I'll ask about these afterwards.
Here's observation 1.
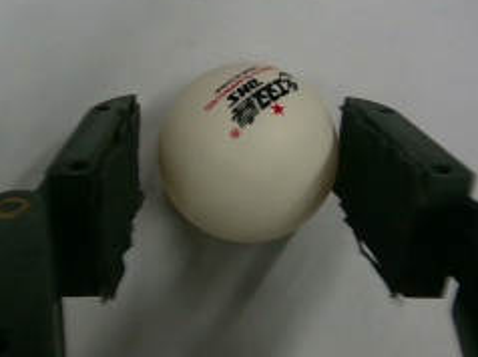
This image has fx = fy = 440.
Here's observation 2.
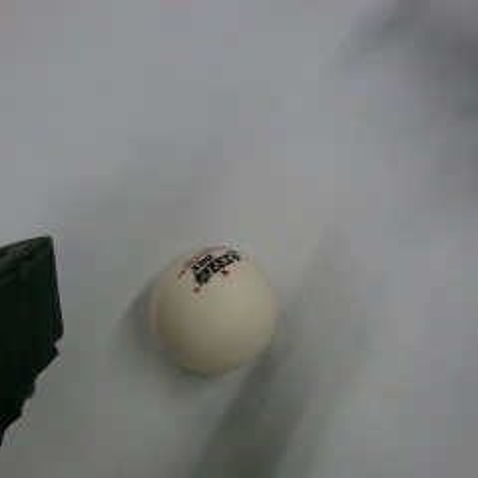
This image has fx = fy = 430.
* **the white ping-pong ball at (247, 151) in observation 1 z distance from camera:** 3.2in
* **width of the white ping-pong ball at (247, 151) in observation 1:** 1.3in
